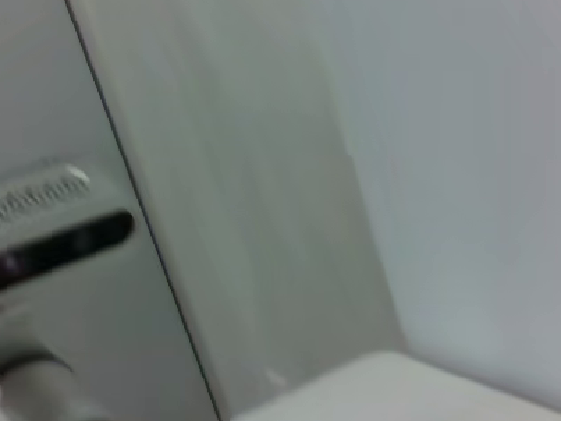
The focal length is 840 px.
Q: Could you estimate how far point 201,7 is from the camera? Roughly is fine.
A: 122 centimetres
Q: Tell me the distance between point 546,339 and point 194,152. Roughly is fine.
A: 85 centimetres
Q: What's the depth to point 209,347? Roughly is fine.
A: 172 centimetres
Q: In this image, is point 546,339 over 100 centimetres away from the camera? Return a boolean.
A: false
